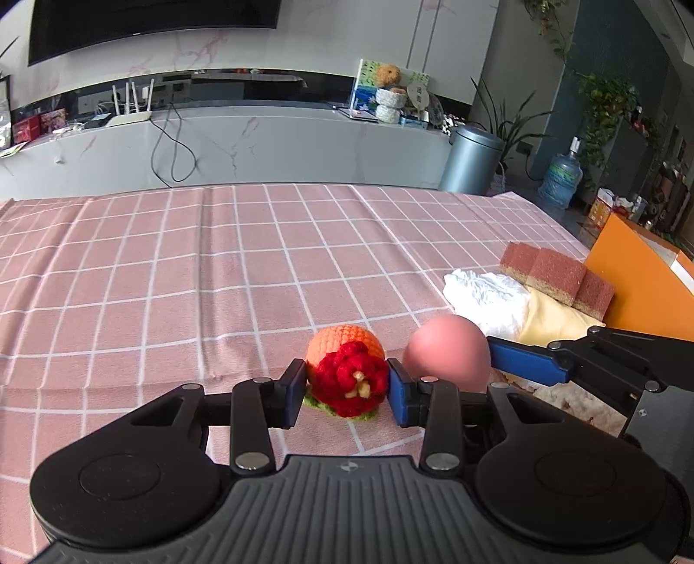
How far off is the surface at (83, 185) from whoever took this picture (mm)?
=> 994 mm.
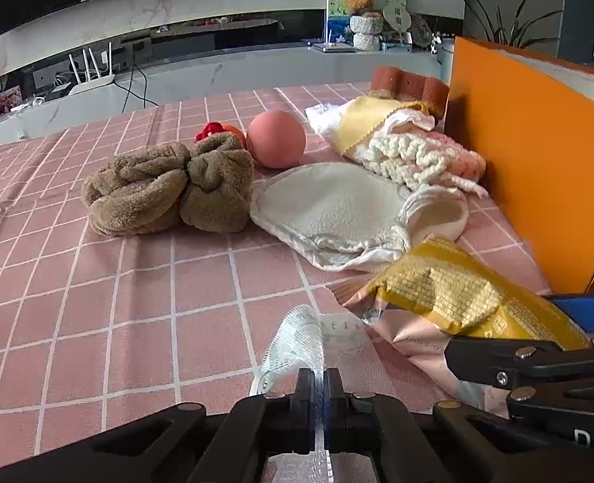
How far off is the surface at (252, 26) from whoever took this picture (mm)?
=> 1584 mm.
